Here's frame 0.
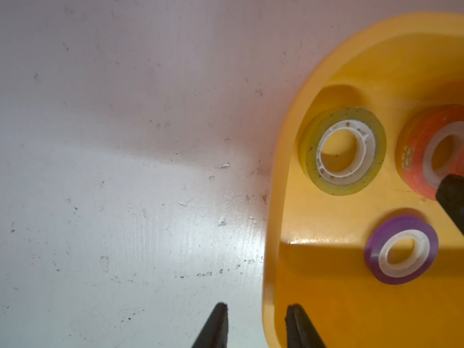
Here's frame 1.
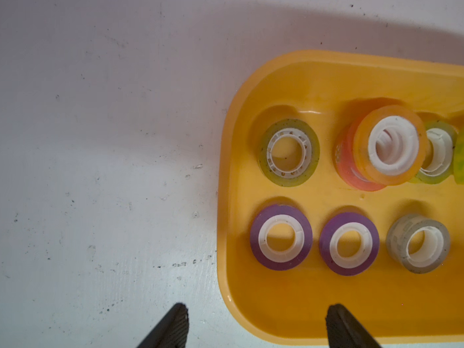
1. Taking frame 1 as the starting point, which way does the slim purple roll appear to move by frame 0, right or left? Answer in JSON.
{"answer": "right"}
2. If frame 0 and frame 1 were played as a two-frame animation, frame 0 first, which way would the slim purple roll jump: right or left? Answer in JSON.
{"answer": "left"}
